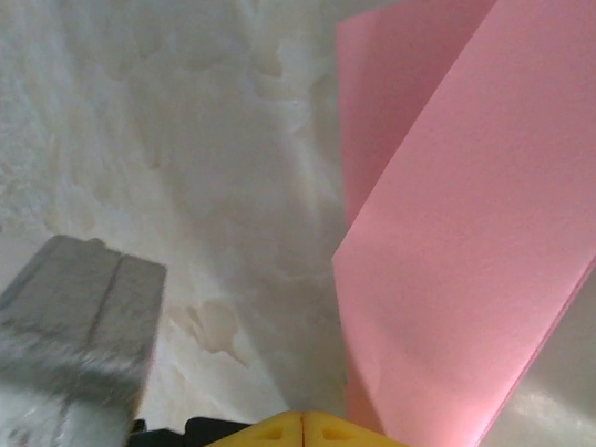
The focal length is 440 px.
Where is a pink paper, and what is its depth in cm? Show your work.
Position in the image: (517, 170)
Endpoints: (401, 145), (590, 267)
Span in pixels = sqrt((590 - 401)^2 + (267 - 145)^2) = 225 px
True span: about 4.5 cm
Distance = focal length * true span / span in pixels = 440 * 4.5 / 225 = 8.8 cm
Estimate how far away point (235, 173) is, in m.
0.152
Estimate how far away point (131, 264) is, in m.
0.085
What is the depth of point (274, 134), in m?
0.133
